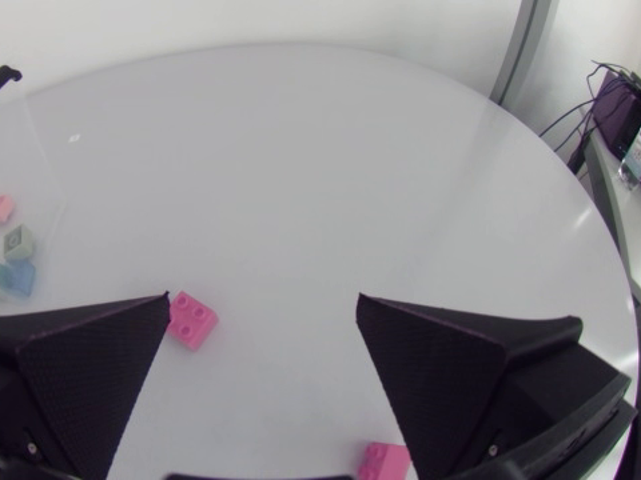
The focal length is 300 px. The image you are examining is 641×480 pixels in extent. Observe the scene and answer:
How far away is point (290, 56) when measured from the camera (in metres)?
0.485

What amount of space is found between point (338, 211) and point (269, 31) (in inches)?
18.55

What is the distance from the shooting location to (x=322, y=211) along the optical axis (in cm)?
28.3

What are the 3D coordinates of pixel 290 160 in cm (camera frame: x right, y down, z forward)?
(-3.1, -8.5, 31.7)

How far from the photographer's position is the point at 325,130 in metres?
0.355

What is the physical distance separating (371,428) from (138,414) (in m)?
0.166

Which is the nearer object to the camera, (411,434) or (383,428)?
(411,434)

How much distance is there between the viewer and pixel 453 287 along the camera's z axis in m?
0.255

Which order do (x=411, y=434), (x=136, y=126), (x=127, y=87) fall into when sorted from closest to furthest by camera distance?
1. (x=411, y=434)
2. (x=136, y=126)
3. (x=127, y=87)

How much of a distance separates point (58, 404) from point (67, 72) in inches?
29.29

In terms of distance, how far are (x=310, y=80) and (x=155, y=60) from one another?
32.9 cm

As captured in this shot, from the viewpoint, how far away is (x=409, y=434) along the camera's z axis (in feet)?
0.230

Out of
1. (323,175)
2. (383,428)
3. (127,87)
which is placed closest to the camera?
(383,428)

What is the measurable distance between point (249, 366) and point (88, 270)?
17.0cm

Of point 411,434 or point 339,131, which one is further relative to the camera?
point 339,131

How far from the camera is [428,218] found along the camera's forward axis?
295 millimetres

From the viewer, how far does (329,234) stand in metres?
0.270

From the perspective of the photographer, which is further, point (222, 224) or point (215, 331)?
point (222, 224)

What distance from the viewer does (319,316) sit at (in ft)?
0.742

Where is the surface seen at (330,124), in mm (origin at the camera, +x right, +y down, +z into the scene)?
(16, -144, 363)

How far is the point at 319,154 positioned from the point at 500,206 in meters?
0.228

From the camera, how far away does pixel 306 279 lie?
24.3cm

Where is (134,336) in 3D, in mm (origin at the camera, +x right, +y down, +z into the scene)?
(-50, 28, 70)
